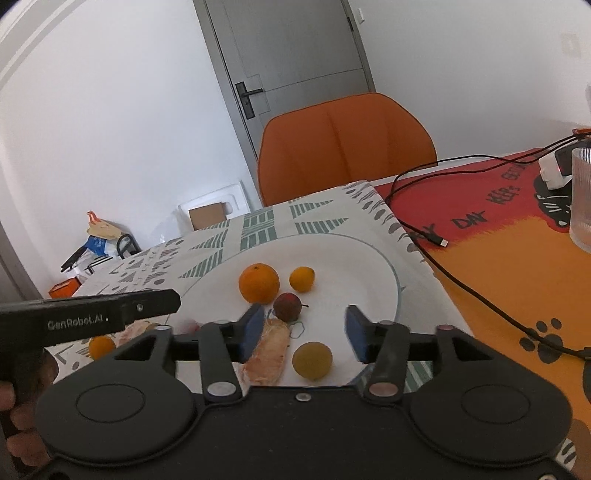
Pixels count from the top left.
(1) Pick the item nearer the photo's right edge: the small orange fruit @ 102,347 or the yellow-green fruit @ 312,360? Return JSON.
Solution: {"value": "the yellow-green fruit"}
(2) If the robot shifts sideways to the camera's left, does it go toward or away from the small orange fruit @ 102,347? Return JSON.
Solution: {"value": "toward"}
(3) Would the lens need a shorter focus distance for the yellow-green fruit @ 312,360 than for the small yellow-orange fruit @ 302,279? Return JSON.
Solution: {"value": "yes"}
